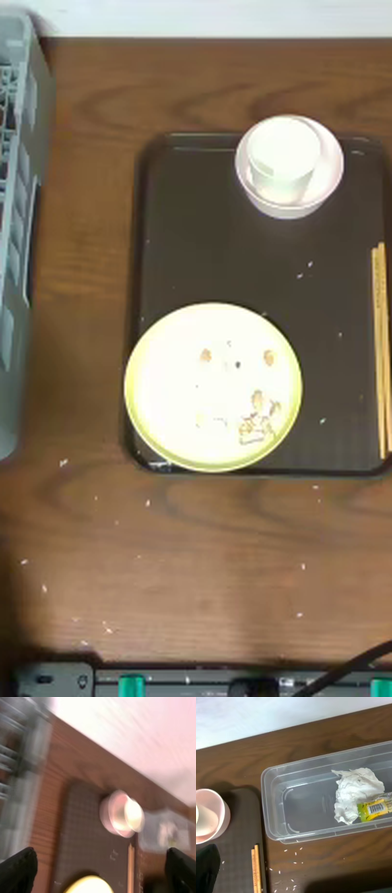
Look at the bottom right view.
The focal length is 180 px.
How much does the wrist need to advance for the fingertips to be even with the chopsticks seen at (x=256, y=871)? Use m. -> Around 0.194 m.
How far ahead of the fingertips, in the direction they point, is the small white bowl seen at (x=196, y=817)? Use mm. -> Around 211 mm.
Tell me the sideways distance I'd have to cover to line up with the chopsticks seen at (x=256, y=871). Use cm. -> Left by 9.7 cm.
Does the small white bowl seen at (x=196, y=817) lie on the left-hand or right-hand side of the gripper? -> Left.
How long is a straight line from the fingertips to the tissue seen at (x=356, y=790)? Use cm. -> Around 29.4 cm.
